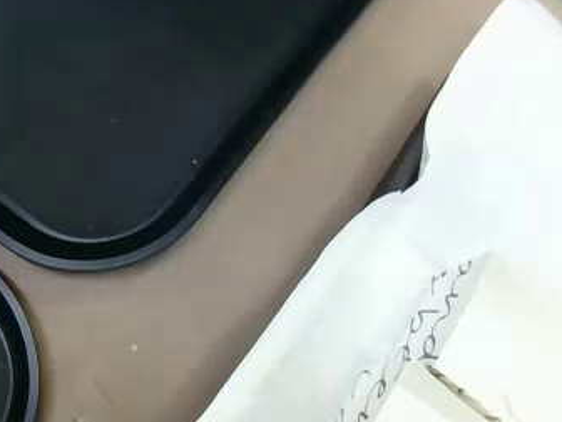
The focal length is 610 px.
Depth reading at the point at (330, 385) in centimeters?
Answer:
22.1 cm
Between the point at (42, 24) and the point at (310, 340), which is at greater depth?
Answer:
the point at (42, 24)
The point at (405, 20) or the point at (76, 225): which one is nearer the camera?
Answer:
the point at (76, 225)
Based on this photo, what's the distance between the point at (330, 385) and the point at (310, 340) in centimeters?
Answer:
1.9 cm
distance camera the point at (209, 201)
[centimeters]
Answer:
26.7 cm
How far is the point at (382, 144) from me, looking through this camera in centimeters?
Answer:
29.2 cm
